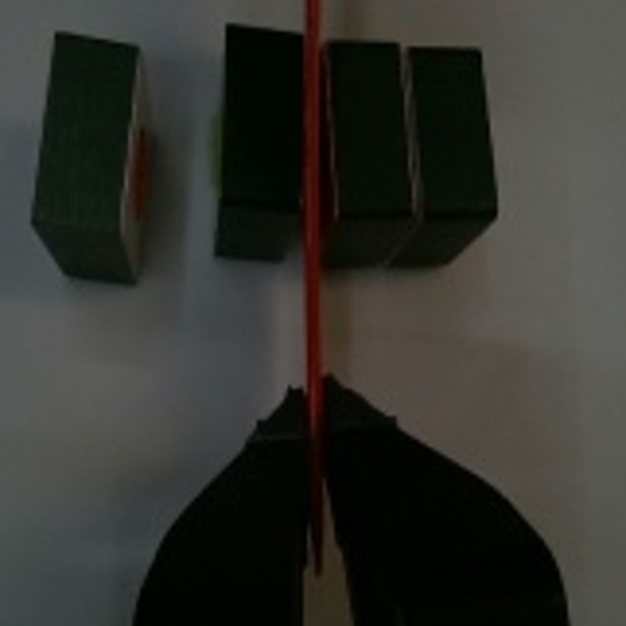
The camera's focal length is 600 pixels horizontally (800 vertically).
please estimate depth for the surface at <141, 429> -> 15.7 cm
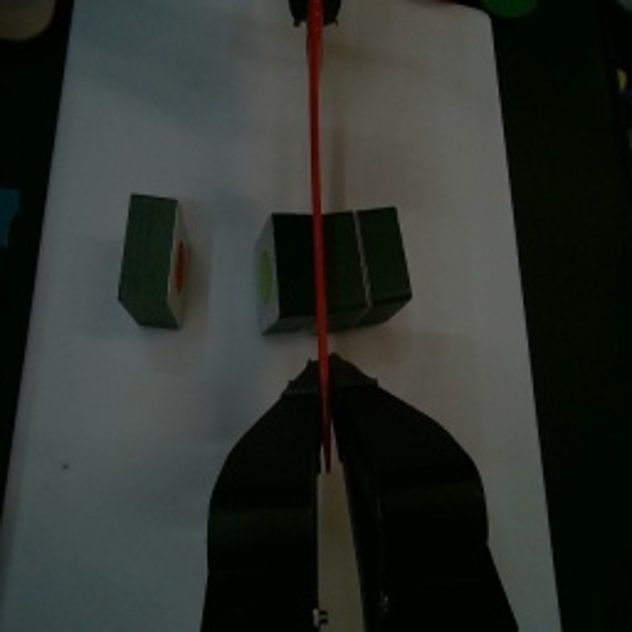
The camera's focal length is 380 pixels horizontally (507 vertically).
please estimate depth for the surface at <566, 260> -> 22.2 cm
